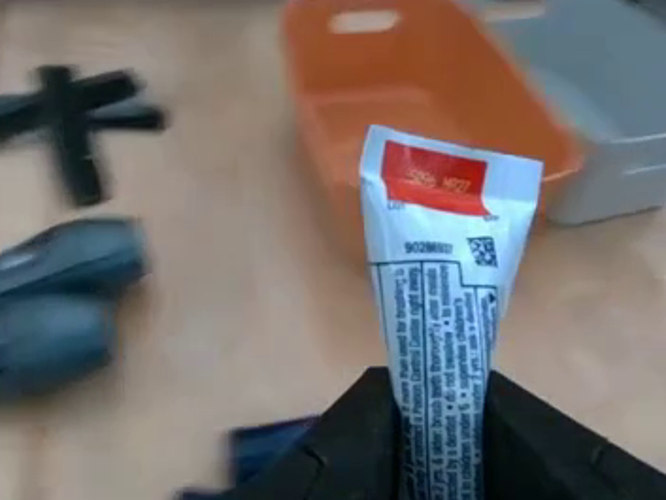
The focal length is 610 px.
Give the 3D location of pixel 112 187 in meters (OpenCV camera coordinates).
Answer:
(-0.136, -0.038, 0.391)

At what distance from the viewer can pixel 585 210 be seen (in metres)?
0.40

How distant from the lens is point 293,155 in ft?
1.41

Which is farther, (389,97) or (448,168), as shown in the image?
(389,97)

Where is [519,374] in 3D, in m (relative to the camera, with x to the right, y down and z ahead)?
(0.104, 0.069, 0.332)

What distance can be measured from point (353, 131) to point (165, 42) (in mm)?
174

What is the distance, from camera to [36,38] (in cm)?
48.4

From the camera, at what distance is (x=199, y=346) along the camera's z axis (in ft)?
1.06

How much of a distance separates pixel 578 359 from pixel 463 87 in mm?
214

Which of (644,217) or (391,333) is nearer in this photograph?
(391,333)

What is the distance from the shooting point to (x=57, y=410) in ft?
0.95

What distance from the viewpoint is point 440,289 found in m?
0.09

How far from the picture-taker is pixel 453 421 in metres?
0.09

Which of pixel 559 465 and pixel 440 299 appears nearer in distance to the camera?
pixel 559 465

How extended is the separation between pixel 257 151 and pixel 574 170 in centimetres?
20.9

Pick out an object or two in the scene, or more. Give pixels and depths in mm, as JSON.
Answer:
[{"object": "silvery-white tube", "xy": [440, 302], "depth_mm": 94}]

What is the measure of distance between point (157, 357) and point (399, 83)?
0.28m

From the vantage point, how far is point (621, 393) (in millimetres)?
330
